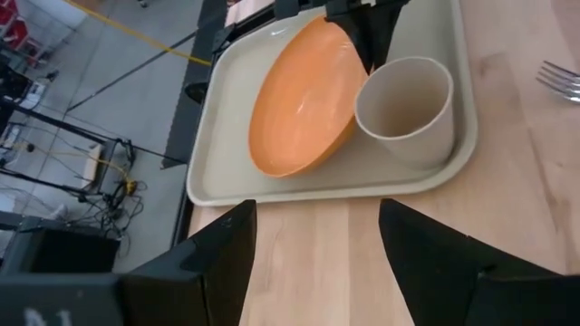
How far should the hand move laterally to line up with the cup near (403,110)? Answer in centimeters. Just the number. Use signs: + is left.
-10.5
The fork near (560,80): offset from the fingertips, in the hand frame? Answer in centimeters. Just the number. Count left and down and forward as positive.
[-24.4, -3.8, 19.2]
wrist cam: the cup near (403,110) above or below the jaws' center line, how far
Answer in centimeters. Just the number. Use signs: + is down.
-0.6
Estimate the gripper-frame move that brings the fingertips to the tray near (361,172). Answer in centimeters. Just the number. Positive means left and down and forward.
[-7.4, 7.6, 24.0]
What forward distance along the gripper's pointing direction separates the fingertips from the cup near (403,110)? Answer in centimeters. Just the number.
21.0
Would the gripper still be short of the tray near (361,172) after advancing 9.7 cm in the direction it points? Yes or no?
yes
